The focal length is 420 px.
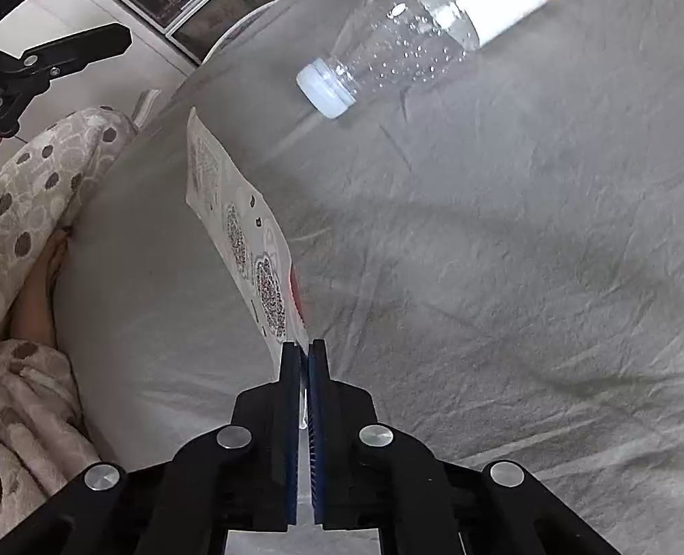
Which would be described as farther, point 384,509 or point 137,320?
point 137,320

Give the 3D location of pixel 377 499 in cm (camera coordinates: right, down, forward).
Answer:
(0.7, 4.1, 7.0)

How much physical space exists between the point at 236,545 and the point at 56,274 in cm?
33.1

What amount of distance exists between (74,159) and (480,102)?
41.0cm

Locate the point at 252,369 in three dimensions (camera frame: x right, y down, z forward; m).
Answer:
(-0.045, 0.048, 0.208)

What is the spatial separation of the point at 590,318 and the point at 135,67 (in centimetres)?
98.6

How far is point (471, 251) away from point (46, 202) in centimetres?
40.0

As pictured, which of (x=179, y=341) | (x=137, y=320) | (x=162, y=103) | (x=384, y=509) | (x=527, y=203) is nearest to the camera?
(x=384, y=509)

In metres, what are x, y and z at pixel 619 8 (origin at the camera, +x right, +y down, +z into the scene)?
(0.161, -0.145, 0.160)

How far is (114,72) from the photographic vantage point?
76.6cm

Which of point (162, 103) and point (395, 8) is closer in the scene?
point (395, 8)

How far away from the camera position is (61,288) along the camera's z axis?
0.343m

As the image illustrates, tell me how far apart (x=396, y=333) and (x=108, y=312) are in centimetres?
23.0

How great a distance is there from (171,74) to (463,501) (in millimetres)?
1021

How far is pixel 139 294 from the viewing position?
0.891 feet

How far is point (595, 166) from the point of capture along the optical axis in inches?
6.09

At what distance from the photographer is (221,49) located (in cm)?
32.2

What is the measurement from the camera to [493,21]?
168 mm

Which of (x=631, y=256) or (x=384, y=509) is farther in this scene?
(x=631, y=256)

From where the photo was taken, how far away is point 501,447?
0.142 meters

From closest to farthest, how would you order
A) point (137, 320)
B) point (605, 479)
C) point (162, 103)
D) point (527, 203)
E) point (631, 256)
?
point (605, 479)
point (631, 256)
point (527, 203)
point (137, 320)
point (162, 103)

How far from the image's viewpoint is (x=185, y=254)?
0.259m

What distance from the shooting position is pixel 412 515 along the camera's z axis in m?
0.060
